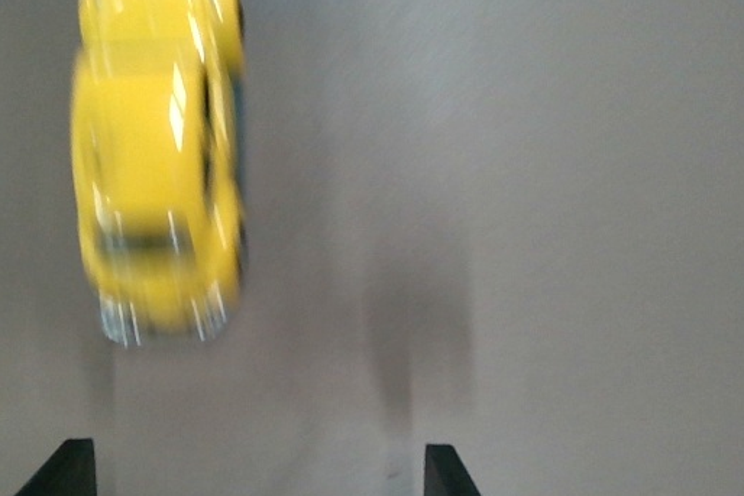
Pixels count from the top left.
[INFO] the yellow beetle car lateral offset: 0.9 inches left
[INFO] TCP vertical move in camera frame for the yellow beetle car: Up
